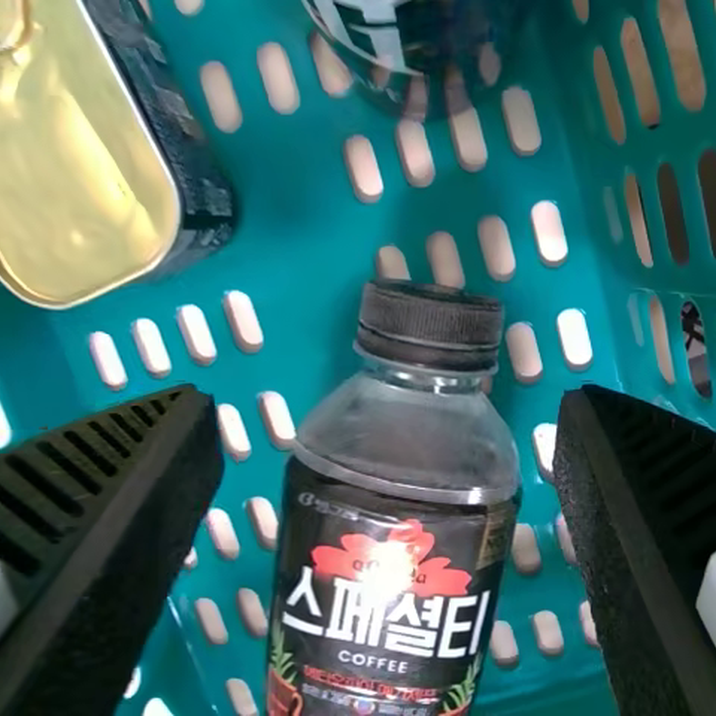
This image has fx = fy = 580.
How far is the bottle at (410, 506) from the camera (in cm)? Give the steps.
Actual size ~ 6.0 cm
Endpoints: (283, 493), (515, 517)
Apparent size = sqrt((515 - 283)**2 + (517 - 493)**2) = 233 px
Depth = focal length * actual size / apparent size = 580 * 6.0 / 233 = 14.9 cm
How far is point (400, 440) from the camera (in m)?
0.148
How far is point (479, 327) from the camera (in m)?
0.149
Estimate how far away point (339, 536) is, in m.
0.143
